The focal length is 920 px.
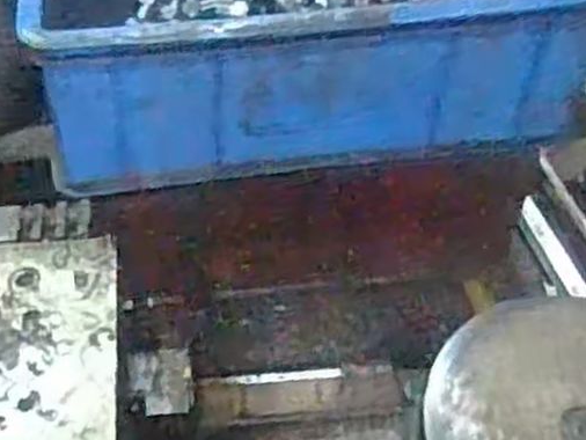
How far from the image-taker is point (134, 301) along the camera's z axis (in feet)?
1.98

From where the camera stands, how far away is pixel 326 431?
0.60 metres

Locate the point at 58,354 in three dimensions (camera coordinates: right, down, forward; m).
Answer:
(-0.134, 0.077, 0.522)

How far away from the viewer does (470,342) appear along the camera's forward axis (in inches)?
23.10

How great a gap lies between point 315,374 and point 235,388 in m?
0.05

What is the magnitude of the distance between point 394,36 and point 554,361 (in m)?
0.23

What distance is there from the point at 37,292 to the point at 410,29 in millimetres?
292

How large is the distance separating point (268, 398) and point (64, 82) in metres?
0.24

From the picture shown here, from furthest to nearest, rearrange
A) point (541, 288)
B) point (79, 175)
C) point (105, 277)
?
point (541, 288) > point (79, 175) > point (105, 277)

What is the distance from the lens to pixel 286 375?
59.2 cm

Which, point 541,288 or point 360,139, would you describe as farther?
point 541,288

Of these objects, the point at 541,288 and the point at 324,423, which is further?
the point at 541,288

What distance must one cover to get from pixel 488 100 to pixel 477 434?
0.780ft

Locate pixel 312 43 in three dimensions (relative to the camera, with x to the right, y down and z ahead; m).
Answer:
(0.013, -0.120, 0.623)

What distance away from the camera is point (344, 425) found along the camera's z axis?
60.6 cm

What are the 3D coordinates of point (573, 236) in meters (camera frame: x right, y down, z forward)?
(0.247, 0.014, 0.827)

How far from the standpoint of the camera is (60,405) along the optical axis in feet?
1.65

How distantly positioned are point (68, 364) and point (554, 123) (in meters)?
0.41

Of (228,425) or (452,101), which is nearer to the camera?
(228,425)

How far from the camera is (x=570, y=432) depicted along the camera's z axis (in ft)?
1.84

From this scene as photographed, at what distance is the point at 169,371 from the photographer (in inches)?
22.84

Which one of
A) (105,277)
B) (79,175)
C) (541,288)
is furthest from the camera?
(541,288)

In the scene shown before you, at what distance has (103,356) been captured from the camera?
521 millimetres
